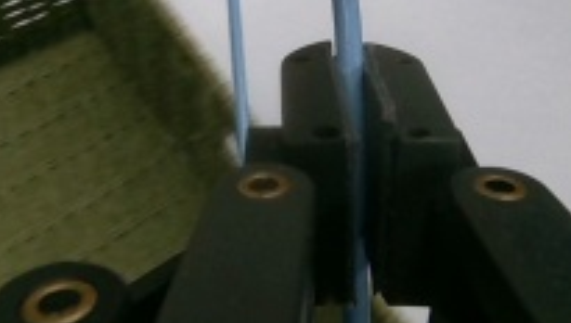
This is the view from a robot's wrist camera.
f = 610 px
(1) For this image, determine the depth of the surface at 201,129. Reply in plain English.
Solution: The estimated depth of the surface at 201,129 from the camera is 11.5 inches.
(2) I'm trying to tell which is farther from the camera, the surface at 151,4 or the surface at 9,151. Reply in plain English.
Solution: Between the surface at 151,4 and the surface at 9,151, the greater distance from the camera belongs to the surface at 9,151.
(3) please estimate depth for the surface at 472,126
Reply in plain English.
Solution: The surface at 472,126 has a depth from the camera of 15.3 inches.
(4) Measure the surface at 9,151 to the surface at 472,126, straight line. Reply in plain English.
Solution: The distance separating the surface at 9,151 and the surface at 472,126 is roughly 10.8 inches.
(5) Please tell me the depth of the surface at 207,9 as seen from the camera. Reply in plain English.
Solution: Seen from the camera, the surface at 207,9 lies at a depth of 15.3 inches.
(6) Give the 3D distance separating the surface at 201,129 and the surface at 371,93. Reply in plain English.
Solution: The estimated distance from the surface at 371,93 to the surface at 201,129 is 7.8 inches.
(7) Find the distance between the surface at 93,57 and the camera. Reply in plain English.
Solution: Seen from the camera, the surface at 93,57 lies at a depth of 14.0 inches.
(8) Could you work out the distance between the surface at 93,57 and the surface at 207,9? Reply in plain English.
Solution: The distance from the surface at 93,57 to the surface at 207,9 is 3.1 inches.
